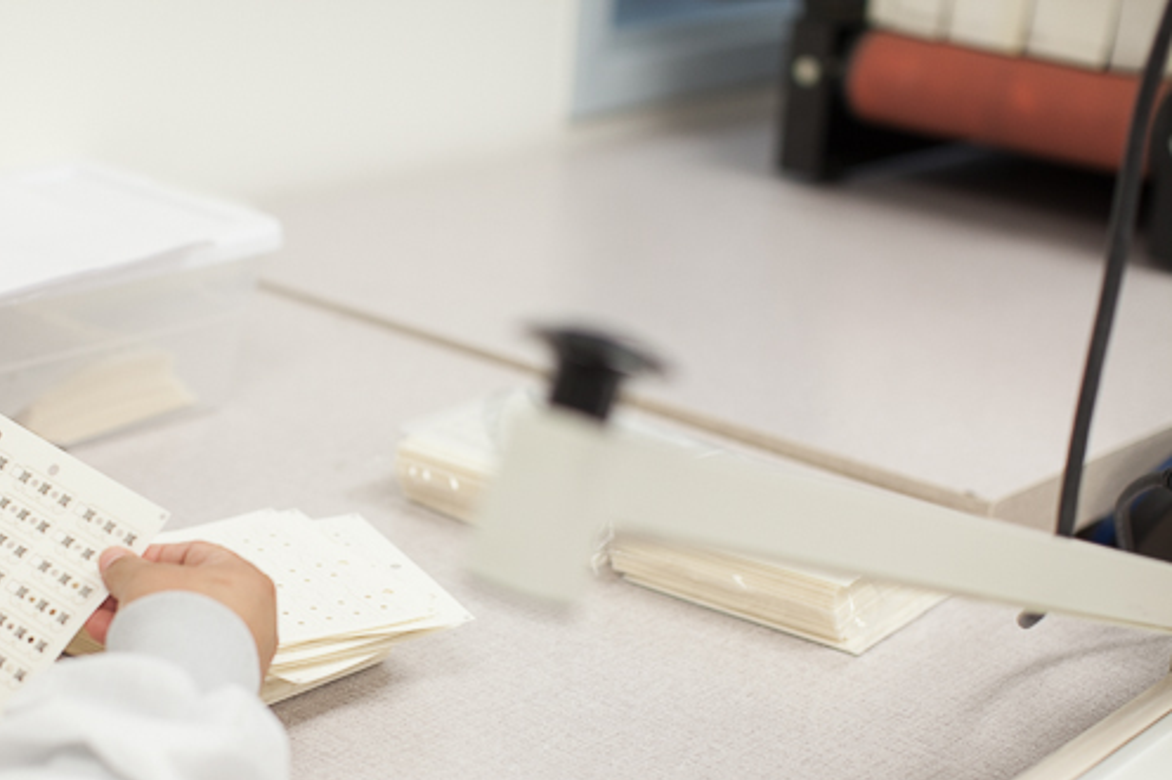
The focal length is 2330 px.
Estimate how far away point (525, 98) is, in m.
2.16
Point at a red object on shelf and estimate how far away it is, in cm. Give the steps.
Location: (993, 98)
Edge pixels: (849, 72), (1128, 124)
Apparent size = √((1128 − 849)² + (124 − 72)²) = 284 px
Actual size ≈ 23.1 cm
Depth = focal length × actual size ÷ apparent size = 2330 × 23.1 ÷ 284 = 189.5 cm
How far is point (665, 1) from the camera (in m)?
2.31
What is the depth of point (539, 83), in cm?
216.4
